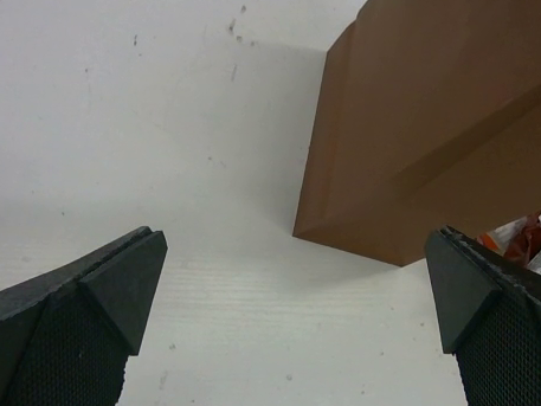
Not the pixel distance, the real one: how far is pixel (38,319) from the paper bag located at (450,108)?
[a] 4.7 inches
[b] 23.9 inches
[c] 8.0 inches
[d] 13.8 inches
c
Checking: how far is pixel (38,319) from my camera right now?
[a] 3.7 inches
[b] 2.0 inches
a
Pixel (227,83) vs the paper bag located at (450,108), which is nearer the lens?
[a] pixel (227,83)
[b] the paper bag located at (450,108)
b
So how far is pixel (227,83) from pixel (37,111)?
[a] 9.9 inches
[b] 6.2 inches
b
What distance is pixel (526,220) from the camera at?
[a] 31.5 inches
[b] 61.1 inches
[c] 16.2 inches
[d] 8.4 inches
c
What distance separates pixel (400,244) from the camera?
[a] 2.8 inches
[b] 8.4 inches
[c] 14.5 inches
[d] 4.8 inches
c
